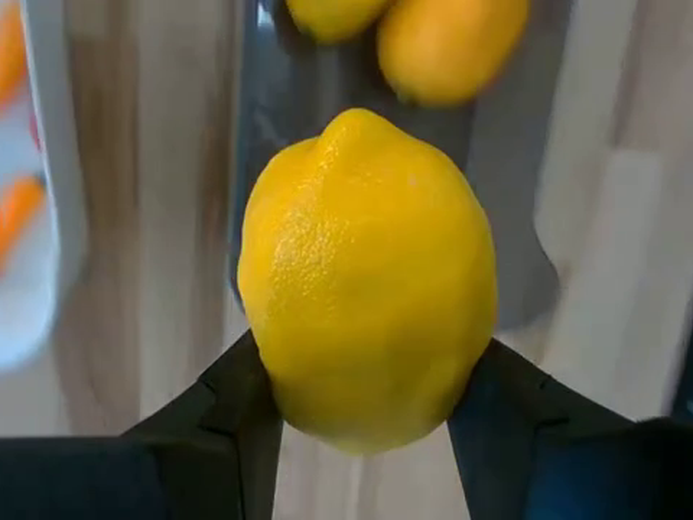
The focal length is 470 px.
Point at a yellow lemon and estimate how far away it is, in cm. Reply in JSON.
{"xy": [367, 275], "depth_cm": 7.4}
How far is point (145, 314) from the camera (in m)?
0.249
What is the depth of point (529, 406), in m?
0.067
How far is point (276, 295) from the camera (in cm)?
7.7
